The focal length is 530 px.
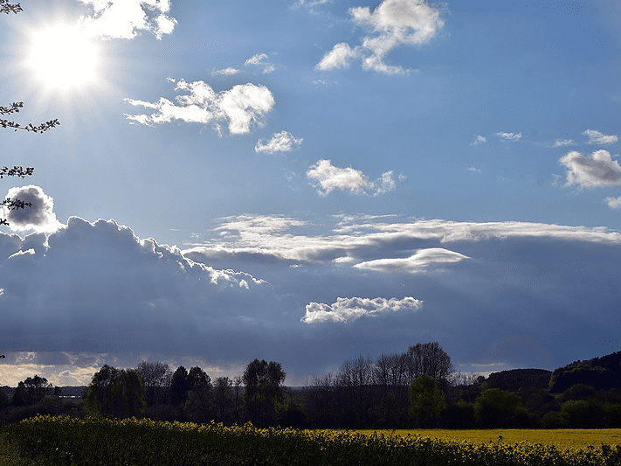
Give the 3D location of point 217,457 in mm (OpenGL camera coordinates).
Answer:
(-4102, -9960, -23427)

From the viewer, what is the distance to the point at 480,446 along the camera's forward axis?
23.1 metres

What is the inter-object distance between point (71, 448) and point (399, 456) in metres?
17.2

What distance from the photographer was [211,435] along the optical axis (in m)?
28.6

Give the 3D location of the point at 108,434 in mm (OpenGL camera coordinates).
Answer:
(-11858, -11820, -31124)

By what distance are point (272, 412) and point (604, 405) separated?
146 feet

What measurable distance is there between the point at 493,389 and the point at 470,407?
3.99 m

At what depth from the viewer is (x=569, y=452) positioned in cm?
2250

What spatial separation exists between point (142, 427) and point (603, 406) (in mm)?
51509

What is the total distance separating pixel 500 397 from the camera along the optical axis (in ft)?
215

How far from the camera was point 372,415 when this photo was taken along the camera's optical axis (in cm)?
7404

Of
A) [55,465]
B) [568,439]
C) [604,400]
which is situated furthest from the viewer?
[604,400]

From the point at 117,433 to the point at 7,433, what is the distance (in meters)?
7.34

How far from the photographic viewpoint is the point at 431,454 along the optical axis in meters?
22.3

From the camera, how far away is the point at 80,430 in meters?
32.9

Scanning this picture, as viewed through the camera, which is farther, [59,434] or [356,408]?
[356,408]

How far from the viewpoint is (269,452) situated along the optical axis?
23.0 metres

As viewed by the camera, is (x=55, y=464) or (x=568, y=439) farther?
(x=568, y=439)

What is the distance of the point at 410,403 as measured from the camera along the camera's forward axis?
2989 inches

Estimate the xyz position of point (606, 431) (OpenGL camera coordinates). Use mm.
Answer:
(26107, -17490, -46256)

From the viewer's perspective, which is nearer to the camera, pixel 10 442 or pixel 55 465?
pixel 55 465

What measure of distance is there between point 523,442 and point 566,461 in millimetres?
7111

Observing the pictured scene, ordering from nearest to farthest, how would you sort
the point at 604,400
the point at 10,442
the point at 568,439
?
1. the point at 10,442
2. the point at 568,439
3. the point at 604,400
